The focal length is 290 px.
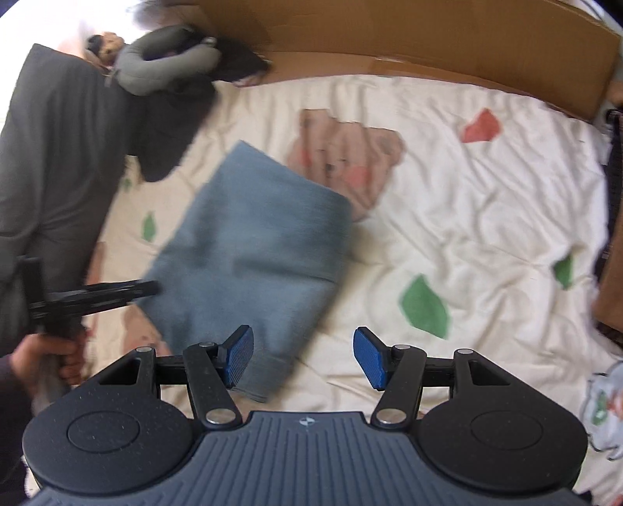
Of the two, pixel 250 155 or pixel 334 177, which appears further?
pixel 334 177

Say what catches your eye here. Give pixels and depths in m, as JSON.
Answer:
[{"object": "jeans", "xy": [253, 257], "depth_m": 0.356}]

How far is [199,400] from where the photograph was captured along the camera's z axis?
0.198 feet

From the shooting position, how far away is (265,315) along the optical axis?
352 mm

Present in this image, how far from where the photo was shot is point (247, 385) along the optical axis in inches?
13.17

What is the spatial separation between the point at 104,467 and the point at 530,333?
36.8 centimetres

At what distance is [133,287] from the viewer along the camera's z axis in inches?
12.44

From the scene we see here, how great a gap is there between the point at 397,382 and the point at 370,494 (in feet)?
0.125

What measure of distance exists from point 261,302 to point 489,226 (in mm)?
305

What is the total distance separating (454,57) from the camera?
369 mm

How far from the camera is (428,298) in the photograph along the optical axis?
0.321m

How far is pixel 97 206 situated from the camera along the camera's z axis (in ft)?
2.021

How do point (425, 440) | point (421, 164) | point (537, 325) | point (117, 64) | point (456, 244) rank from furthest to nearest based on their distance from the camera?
point (117, 64)
point (421, 164)
point (456, 244)
point (537, 325)
point (425, 440)

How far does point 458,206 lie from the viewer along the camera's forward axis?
332mm

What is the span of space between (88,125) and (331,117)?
601 millimetres

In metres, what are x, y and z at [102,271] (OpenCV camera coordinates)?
(-0.517, 0.017, 0.595)

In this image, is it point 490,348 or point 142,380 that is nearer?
point 142,380

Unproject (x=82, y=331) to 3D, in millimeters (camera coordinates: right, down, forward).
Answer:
(-282, 84, 274)
